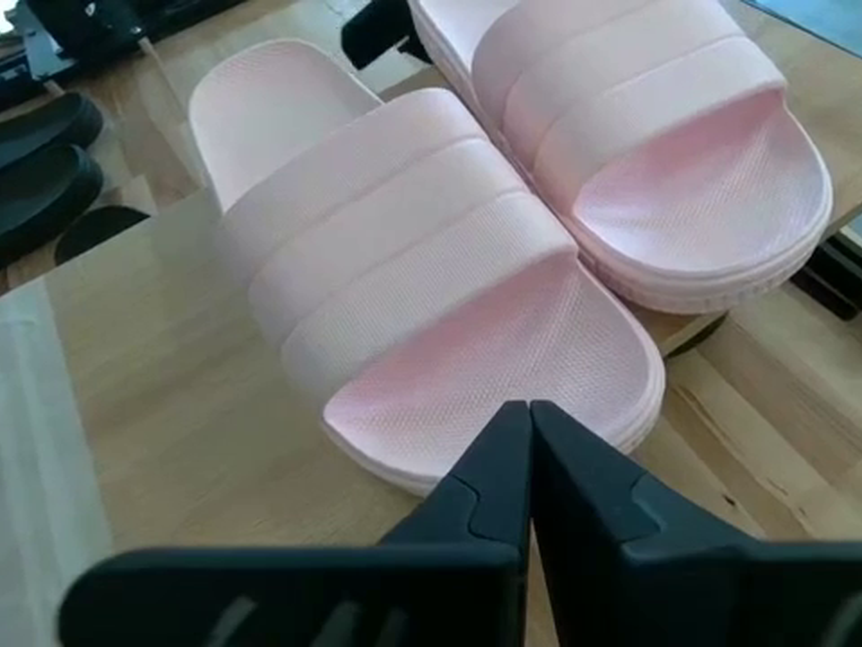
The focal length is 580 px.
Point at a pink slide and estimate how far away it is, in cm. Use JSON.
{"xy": [437, 315], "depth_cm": 16.5}
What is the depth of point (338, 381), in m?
0.166
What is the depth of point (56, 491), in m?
0.204
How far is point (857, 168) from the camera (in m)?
0.228
